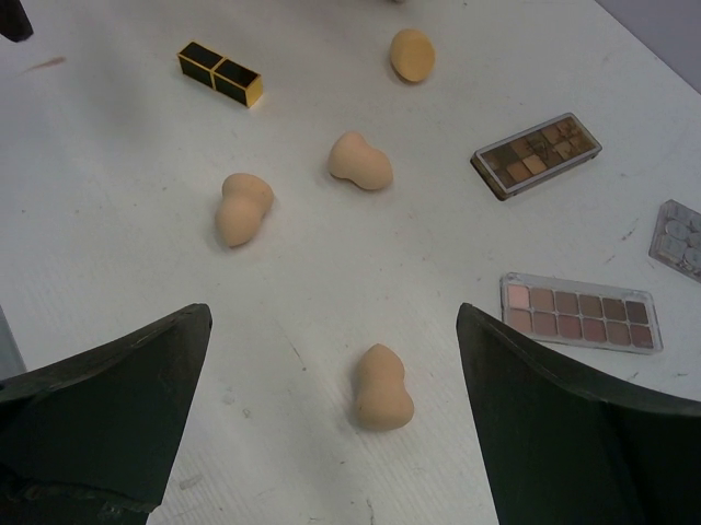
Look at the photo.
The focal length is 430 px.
**If this photo were printed and then turned round through a full circle, which side would the brown palette at (533, 155) be on, right or left?**
Right.

**To reach the small glitter palette at (553, 311) from the image centre, should the gripper move away from or towards the image's left edge?**
Away from.

